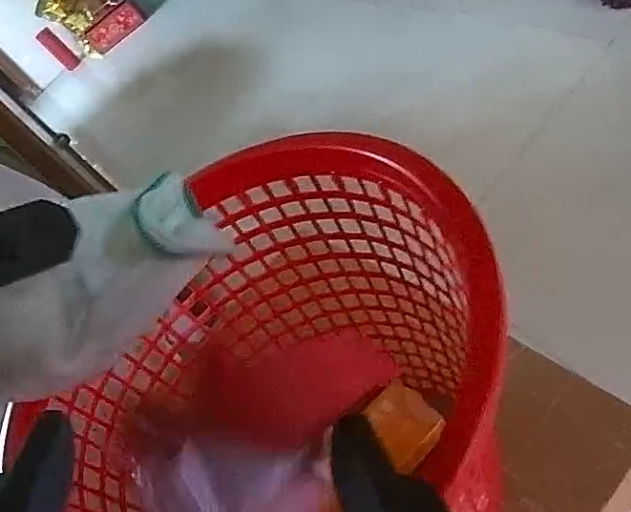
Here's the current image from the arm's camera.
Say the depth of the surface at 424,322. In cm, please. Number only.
28.2

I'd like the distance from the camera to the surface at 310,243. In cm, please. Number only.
27.6

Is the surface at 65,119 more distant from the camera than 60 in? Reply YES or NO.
YES

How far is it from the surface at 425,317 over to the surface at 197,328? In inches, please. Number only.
4.4

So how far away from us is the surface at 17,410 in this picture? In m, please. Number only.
0.231

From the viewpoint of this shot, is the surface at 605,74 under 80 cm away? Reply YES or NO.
NO

